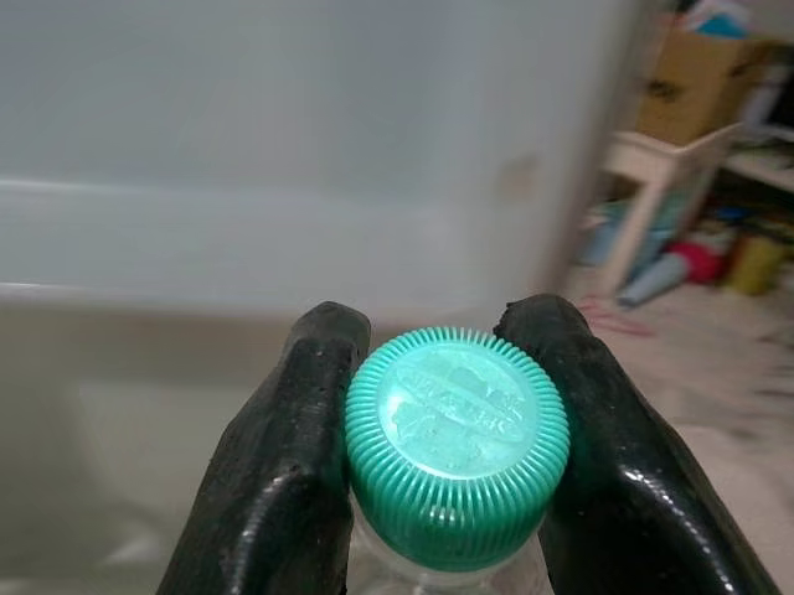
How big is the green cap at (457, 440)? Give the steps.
True size ≈ 3.2 cm
Opposite edges: (457, 330), (457, 570)
Size in pixels = 570 - 330 = 240 px
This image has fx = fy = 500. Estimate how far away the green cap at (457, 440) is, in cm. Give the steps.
Depth = focal length · true size / size in pixels = 500 · 3.2 / 240 = 6.7 cm
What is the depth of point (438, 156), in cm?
21.0
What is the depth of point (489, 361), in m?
0.072
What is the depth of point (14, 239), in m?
0.190
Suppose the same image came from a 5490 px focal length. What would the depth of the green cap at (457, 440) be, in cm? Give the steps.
Depth = focal length · true size / size in pixels = 5490 · 3.2 / 240 = 73.2 cm
